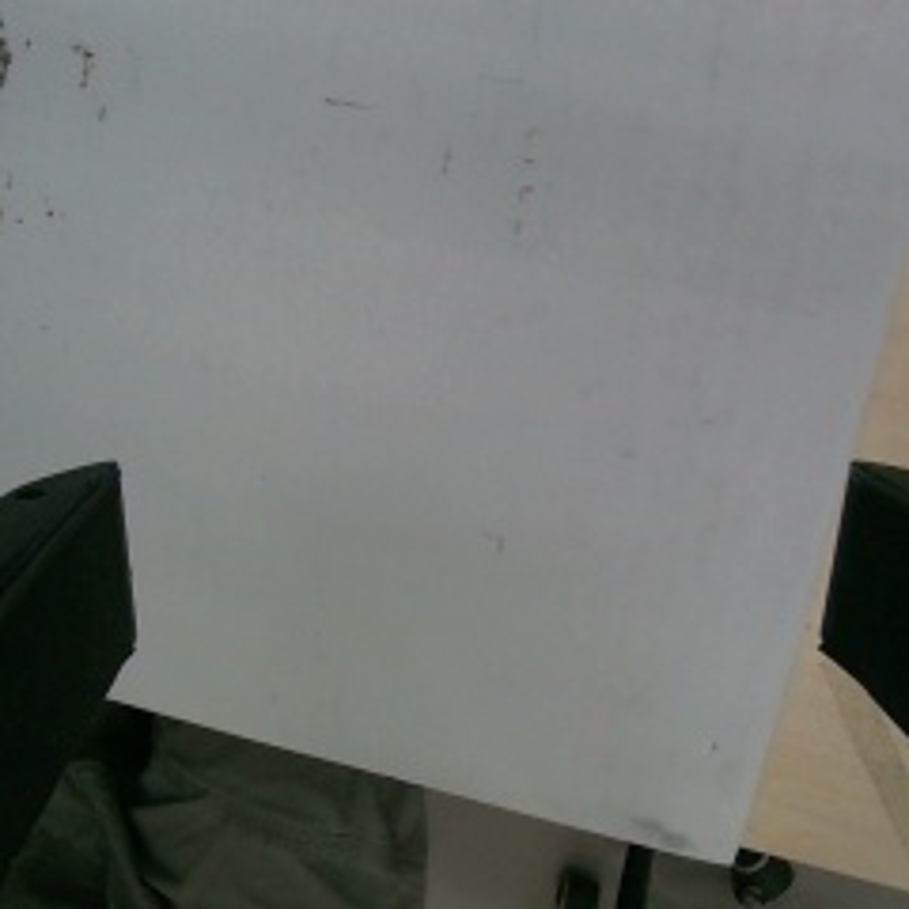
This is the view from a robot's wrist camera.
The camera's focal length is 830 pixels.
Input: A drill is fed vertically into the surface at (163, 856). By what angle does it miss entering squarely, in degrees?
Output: 23
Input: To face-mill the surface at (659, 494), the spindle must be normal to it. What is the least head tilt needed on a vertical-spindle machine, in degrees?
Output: 1
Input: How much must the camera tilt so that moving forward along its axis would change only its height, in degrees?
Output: 14
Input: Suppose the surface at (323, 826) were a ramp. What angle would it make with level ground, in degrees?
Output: 53
